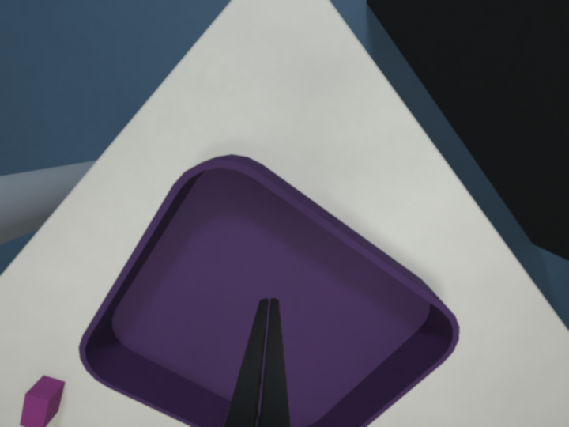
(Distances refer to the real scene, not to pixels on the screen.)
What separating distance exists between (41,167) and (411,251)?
1.11 metres

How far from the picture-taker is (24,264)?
0.752 feet

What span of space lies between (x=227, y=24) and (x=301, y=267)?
0.19 metres

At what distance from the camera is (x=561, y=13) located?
1.166ft

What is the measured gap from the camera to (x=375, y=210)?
0.21 metres

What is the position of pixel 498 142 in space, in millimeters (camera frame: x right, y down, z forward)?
(555, -184, 669)

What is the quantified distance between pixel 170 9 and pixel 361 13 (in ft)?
1.72

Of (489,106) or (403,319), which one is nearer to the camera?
(403,319)

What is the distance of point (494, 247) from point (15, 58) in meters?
1.19

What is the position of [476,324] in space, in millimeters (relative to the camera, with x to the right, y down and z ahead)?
(185, 107, 247)

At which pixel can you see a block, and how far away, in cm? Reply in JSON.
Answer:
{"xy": [42, 402], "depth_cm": 25.4}

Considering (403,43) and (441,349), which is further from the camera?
(403,43)

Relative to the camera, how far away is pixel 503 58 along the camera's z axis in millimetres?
480

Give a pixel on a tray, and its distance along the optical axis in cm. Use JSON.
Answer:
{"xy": [220, 285], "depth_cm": 23.2}

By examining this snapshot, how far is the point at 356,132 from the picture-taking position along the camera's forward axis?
0.19 m

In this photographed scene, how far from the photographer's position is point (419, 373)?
0.22m

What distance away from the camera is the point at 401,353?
246 millimetres

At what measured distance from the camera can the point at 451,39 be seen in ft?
1.80

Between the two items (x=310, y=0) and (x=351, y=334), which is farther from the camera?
(x=351, y=334)
